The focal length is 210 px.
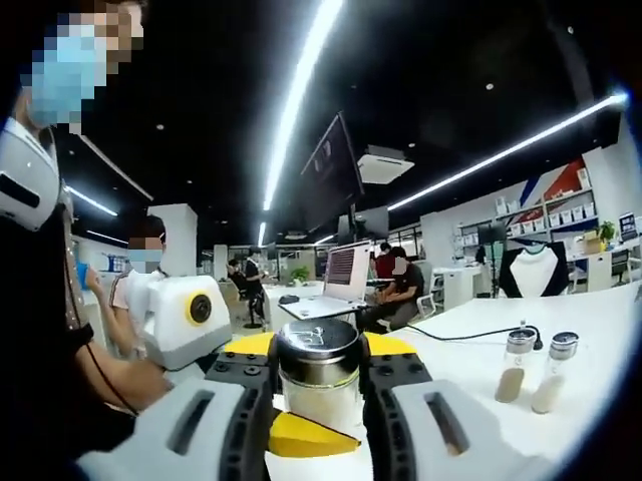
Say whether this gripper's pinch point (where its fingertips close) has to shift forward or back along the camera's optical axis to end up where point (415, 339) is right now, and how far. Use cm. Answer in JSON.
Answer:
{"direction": "forward", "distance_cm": 45.2}

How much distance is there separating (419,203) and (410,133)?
125.90 inches

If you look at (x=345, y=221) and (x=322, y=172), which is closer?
(x=322, y=172)

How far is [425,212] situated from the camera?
220.02 inches

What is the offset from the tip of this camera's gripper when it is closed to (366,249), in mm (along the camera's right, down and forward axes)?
(172, -20, 656)

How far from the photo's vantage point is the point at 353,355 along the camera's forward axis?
0.298 ft

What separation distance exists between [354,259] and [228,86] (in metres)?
1.972

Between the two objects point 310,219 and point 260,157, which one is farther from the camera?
point 260,157

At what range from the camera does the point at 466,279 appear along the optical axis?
106.28 inches

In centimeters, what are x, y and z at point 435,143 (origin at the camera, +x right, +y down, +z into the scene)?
(177.3, -144.6, 258.8)

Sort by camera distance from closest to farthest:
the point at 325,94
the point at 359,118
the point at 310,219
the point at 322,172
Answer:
the point at 322,172 < the point at 310,219 < the point at 325,94 < the point at 359,118

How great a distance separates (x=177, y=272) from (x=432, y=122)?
17.717 feet

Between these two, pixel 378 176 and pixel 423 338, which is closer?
pixel 423 338

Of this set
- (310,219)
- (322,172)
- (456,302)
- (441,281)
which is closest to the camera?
(322,172)

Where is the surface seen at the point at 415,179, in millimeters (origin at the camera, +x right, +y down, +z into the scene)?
(1949, -1194, 3782)

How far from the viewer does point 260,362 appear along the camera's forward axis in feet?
0.235

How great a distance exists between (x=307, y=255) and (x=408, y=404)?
5.061 m

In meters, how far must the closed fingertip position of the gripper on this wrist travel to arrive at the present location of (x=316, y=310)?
0.632

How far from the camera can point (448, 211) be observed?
5.092m

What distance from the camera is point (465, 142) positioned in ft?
8.070

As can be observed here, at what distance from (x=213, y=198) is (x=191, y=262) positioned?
1820 mm

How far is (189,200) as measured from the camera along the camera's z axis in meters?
4.001

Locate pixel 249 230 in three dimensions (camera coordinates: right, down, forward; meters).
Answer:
(-1.927, -0.242, 5.706)

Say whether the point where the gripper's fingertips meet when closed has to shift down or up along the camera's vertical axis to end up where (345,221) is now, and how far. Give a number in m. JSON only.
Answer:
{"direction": "up", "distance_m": 0.241}

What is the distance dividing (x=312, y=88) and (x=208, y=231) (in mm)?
4961

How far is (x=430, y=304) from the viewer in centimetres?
189.8

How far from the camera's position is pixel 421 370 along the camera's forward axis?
6.3cm
